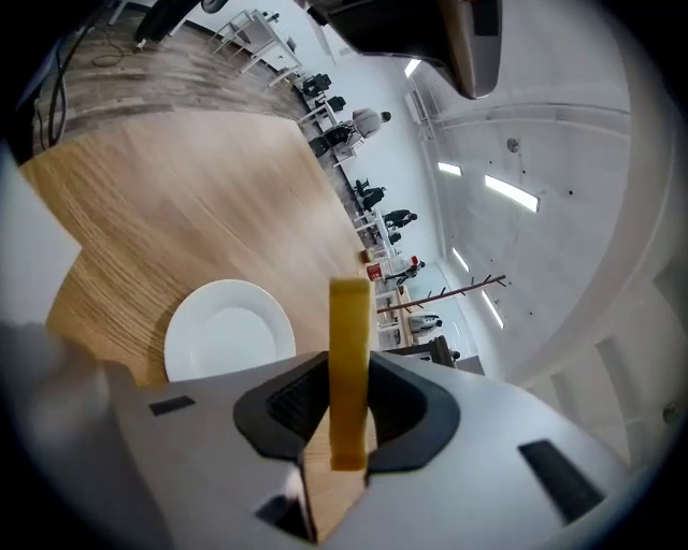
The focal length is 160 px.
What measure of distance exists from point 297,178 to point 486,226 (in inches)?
219.50

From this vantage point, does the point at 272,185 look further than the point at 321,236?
No

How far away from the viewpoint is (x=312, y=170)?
50.3cm

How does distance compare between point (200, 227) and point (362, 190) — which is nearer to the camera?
point (200, 227)

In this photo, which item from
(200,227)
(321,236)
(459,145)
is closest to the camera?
(200,227)

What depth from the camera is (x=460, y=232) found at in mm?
5694

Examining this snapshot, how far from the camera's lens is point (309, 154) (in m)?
0.52

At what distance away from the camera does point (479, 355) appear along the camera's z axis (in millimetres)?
3663

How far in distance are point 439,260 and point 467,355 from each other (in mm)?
3999

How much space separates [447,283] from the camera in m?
5.64

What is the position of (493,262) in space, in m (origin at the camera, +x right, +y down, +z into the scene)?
(4.515, -0.335, 4.015)

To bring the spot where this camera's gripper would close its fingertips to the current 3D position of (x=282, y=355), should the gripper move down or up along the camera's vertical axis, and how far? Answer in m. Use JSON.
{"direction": "down", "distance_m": 0.063}

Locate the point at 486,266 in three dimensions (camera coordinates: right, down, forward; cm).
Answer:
(470.6, -22.2, 453.1)

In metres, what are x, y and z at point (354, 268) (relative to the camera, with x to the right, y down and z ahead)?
(0.026, -0.021, 0.613)

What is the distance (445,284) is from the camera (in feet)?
18.59

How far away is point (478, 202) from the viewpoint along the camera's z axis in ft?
12.34

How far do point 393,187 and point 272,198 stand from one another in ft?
20.03

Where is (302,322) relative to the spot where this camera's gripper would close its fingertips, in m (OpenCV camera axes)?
(-0.069, 0.031, 0.159)

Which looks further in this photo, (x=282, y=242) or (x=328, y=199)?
(x=328, y=199)

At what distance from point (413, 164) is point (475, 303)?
5.13 meters

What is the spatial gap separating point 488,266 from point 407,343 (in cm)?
515.1

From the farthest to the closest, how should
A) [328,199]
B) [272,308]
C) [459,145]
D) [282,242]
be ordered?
[459,145] > [328,199] > [282,242] > [272,308]

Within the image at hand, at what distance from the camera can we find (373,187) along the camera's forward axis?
539.1 centimetres

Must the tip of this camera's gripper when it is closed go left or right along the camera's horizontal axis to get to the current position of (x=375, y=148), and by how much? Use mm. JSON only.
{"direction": "right", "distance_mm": 918}

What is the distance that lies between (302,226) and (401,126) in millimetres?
5909

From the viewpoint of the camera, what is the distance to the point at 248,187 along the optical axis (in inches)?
8.81

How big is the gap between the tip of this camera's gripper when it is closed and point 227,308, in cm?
14.0
